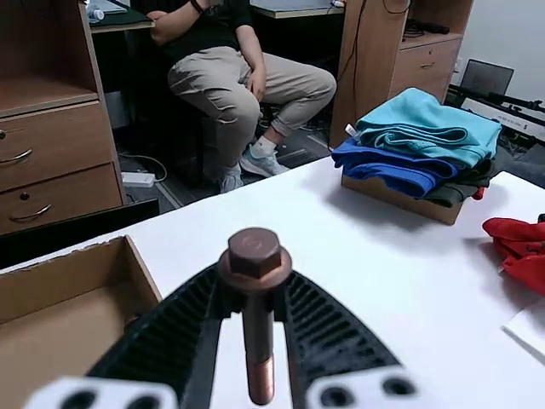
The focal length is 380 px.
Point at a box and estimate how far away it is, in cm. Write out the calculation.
Position in the image: (373, 187)
Edge pixels: (342, 180), (457, 214)
Span in pixels = √((457 - 342)² + (214 - 180)²) = 120 px
Real span ≈ 14.6 cm
Depth = focal length · real span / span in pixels = 380 · 14.6 / 120 = 46.2 cm
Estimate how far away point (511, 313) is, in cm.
35.9
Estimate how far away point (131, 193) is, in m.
1.704
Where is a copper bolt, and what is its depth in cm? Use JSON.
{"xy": [254, 266], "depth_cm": 11.3}
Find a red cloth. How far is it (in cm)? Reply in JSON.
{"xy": [519, 240], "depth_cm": 39.0}
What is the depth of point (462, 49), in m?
2.465
